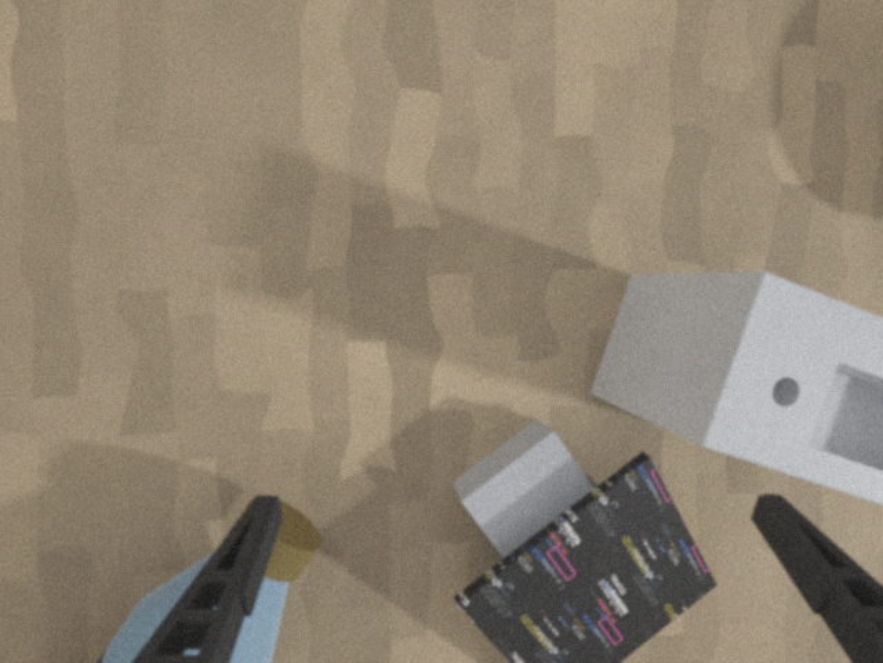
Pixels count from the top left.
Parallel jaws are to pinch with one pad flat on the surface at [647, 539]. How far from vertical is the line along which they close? 17 deg
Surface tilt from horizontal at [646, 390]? 90 deg
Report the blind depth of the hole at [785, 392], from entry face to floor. 8 mm
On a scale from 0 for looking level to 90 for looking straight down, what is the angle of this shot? 80 deg
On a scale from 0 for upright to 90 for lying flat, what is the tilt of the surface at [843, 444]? 90 deg
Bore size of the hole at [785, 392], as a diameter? 9 mm
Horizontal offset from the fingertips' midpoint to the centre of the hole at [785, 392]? 91 mm
